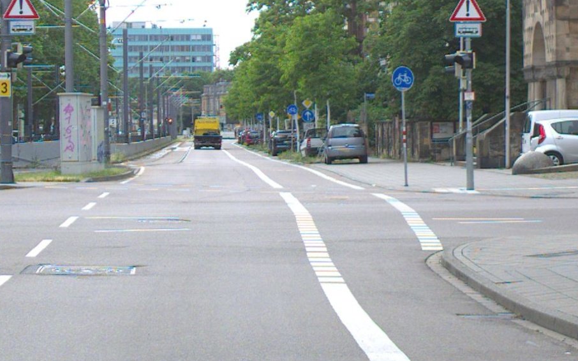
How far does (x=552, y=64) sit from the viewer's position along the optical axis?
253 ft

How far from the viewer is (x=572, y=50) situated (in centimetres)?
7239

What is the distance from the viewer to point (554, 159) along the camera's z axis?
205 feet

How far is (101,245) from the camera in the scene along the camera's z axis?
26545mm

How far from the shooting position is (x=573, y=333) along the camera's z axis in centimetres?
1639

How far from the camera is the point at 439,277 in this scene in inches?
877

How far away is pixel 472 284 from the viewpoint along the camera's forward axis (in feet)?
72.0

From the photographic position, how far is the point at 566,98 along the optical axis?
77559 mm

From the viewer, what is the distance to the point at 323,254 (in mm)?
25430
